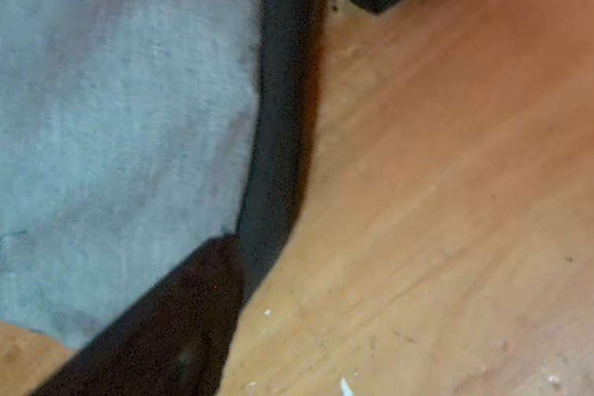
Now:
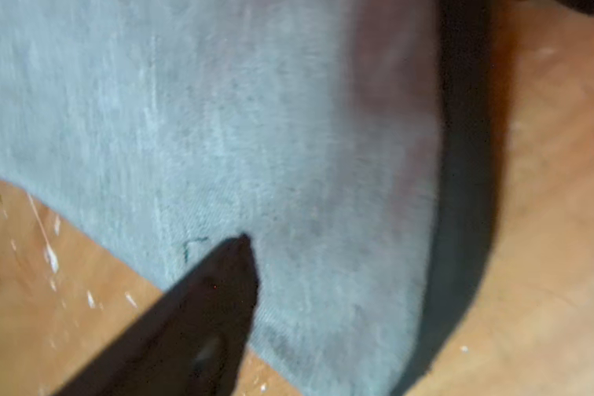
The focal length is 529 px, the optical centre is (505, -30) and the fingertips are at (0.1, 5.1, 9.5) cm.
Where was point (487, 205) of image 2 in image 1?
[297, 175]
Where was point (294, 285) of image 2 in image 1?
[112, 259]
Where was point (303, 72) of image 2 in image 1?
[146, 60]
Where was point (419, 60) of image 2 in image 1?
[247, 46]
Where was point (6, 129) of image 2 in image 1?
out of view
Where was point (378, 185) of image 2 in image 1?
[202, 154]
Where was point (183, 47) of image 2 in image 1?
[31, 45]
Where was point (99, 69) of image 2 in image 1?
out of view
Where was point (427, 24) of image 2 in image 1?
[256, 19]
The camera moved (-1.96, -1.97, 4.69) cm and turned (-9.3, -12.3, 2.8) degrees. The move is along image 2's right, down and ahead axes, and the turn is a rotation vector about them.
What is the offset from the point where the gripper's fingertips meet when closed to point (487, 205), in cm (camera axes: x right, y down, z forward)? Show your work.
Match in image 1: (297, 175)
Lens distortion: small
With the camera's turn undone = (297, 175) rotated by (9.3, 12.3, -2.8) degrees = (433, 79)
Shift in y = 79 - 205 = -126 px
Pixels from centre = 79 - (-30) = 109 px
Depth = (focal length * move down - pixels from centre * move ahead) / shift = (529 * (-1.97) - 109 * 4.69) / (-126) = (-1042.13 - 511.21) / (-126) = -1553.34 / (-126) = 12.3 cm
Right of the camera ≈ -0.4 cm
Down from the camera ≈ 5.1 cm
From the fingertips = (right, down, depth) - fingertips = (-0.4, 5.1, 12.3) - (0.1, 5.1, 9.5) = (-0.5, 0.0, 2.8) cm
If I closed now, would that point be between the fingertips? no
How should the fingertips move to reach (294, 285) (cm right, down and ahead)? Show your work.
Match in image 1: (112, 259)
Lens distortion: small
With the camera's turn undone = (112, 259) rotated by (9.3, 12.3, -2.8) degrees = (295, 143)
Shift in y = 143 - 285 = -142 px
Pixels from centre = 143 - (-30) = 173 px
Depth = (focal length * move down - pixels from centre * move ahead) / shift = (529 * (-1.97) - 173 * 4.69) / (-142) = (-1042.13 - 811.37) / (-142) = -1853.5 / (-142) = 13.1 cm
Right of the camera ≈ -5.2 cm
Down from the camera ≈ 7.3 cm
From the fingertips = (right, down, depth) - fingertips = (-5.2, 7.3, 13.1) - (0.1, 5.1, 9.5) = (-5.3, 2.2, 3.6) cm
If I closed now, would that point be between the fingertips? no
